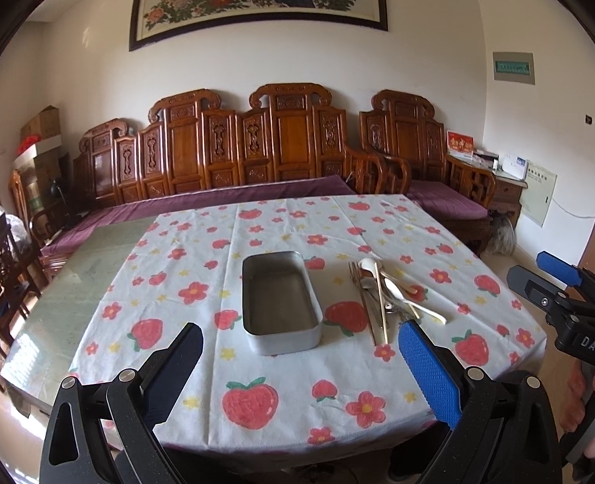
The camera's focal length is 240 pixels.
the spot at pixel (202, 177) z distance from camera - 1.43 m.
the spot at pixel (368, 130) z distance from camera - 1.46 m.
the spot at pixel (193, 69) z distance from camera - 1.18 m.
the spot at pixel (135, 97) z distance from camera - 1.18 m.
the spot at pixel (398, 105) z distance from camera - 1.40 m.
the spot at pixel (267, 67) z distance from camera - 1.25 m.
